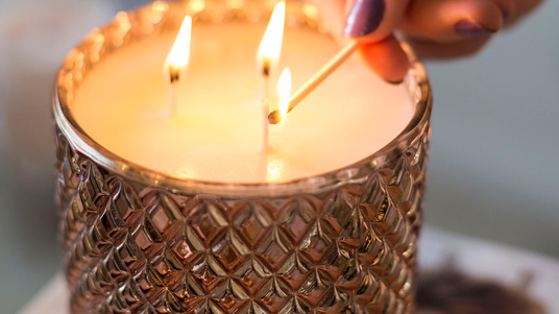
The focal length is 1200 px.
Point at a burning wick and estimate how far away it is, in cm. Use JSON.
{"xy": [177, 62], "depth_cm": 34.9}
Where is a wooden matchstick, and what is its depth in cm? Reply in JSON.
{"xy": [315, 80], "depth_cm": 33.7}
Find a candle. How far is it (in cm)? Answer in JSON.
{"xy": [236, 109], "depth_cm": 36.1}
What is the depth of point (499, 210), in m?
0.51
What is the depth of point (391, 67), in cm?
34.5
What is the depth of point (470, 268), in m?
0.42
